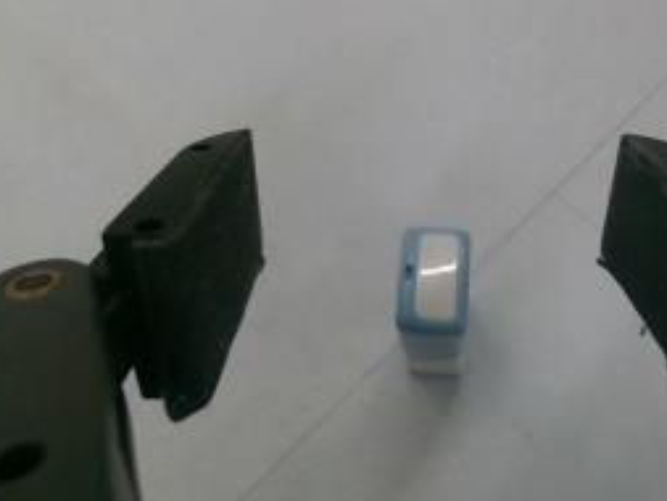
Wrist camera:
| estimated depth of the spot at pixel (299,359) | 173 millimetres. |
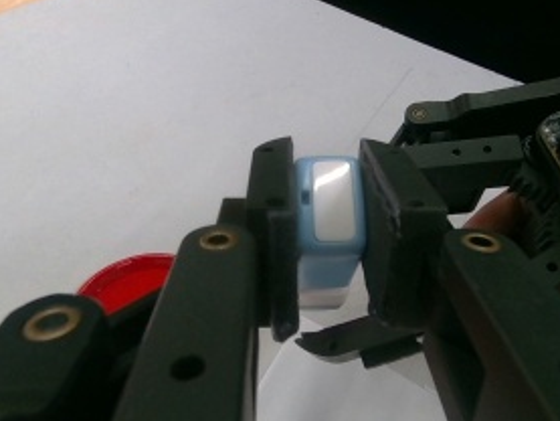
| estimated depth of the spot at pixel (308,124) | 326 millimetres. |
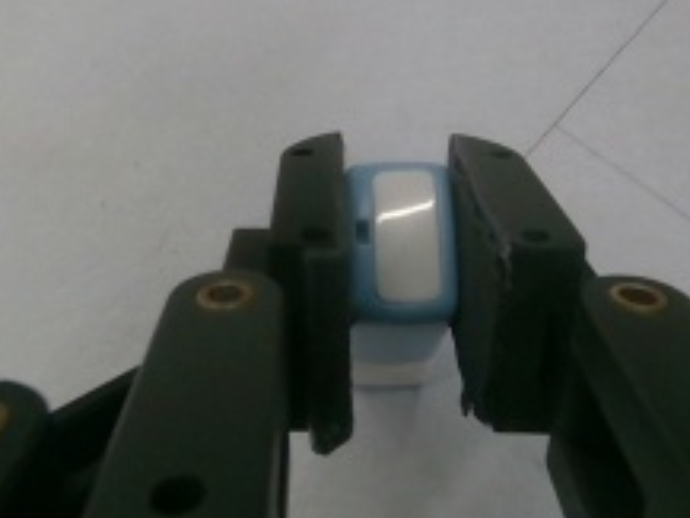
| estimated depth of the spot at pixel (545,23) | 162 millimetres. |
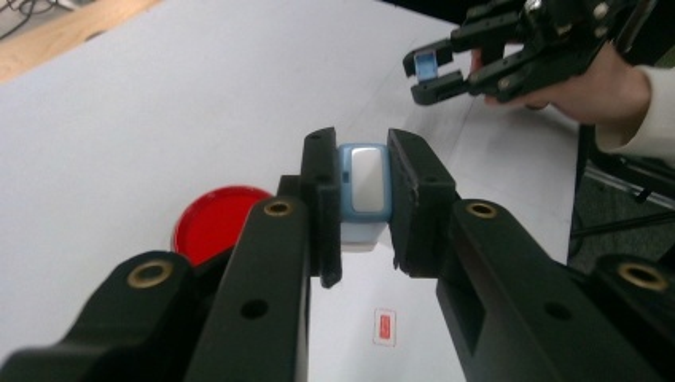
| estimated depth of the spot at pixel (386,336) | 213 millimetres. |
